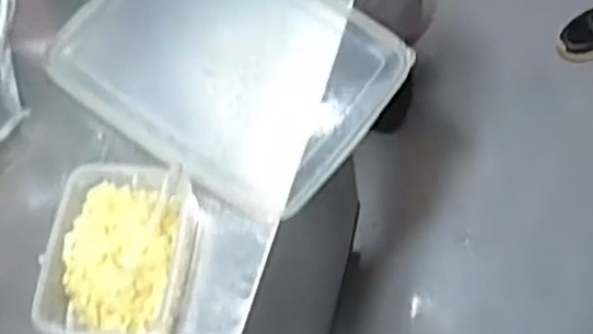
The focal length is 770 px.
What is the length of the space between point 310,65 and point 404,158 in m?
0.836

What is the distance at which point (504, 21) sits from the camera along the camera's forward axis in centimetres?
164.7

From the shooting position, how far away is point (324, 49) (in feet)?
2.372

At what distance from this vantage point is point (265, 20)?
742 mm

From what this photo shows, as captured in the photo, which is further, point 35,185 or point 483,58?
point 483,58

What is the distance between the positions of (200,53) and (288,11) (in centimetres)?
9.0

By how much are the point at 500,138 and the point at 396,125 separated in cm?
21.4

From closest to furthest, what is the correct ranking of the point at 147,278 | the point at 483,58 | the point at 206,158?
the point at 147,278 < the point at 206,158 < the point at 483,58

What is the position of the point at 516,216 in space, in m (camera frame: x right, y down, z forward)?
(0.429, 0.096, 1.447)

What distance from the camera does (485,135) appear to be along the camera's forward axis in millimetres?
1525

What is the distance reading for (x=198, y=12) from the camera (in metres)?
0.754

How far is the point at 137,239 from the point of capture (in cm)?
64.4

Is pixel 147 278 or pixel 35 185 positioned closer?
pixel 147 278

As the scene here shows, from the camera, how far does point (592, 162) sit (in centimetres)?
145.7

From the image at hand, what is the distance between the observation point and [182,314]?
63.9cm

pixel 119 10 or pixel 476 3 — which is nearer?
pixel 119 10

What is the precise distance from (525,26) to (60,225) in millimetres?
1250

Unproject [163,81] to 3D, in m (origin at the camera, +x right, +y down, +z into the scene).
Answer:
(-0.116, -0.077, 0.729)

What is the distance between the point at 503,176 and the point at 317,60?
2.828 ft

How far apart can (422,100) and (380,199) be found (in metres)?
0.245

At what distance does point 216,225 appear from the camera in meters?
0.676

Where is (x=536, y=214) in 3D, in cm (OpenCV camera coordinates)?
(46.7, 9.1, 144.1)

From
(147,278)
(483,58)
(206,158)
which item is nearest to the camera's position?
(147,278)
